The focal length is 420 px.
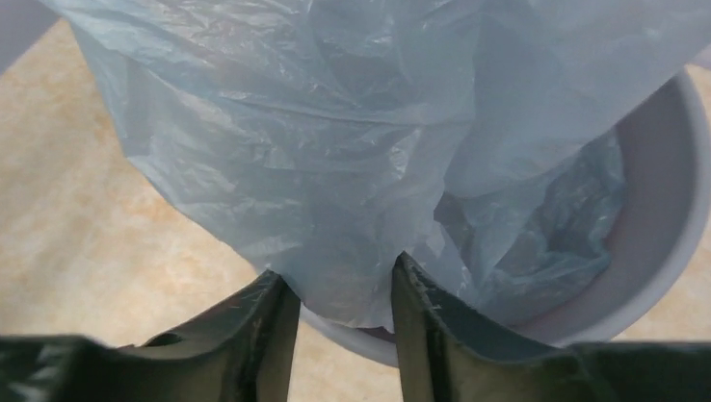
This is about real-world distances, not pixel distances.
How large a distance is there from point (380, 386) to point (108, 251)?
34.9 cm

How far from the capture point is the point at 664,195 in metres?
0.21

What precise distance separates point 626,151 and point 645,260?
0.08 m

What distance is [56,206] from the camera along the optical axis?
51.8cm

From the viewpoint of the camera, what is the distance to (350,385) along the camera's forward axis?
0.42 m

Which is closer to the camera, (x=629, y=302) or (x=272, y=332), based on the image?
(x=272, y=332)

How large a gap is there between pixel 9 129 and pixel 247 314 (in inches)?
26.56

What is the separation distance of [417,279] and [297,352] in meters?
0.36

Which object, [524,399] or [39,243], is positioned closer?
[524,399]

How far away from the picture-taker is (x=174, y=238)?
1.607ft

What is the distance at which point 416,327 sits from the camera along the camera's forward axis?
0.09 metres

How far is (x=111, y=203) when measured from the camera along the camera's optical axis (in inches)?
20.23

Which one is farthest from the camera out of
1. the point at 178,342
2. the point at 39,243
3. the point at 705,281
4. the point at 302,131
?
the point at 39,243

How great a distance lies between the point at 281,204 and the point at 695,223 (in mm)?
183

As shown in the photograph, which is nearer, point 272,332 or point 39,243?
point 272,332

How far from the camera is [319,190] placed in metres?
0.12

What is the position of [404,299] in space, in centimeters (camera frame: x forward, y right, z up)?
(11.0, 1.3, -2.6)

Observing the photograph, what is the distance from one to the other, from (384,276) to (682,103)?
0.605ft

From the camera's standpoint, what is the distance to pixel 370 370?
1.377 feet

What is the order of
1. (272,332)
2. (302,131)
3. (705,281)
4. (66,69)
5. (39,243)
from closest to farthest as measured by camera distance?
(272,332), (302,131), (705,281), (39,243), (66,69)

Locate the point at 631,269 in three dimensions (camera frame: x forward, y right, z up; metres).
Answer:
(0.198, 0.132, -0.033)

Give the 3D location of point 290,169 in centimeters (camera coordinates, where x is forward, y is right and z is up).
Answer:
(11.5, -1.8, 0.9)

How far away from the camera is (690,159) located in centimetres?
19.7
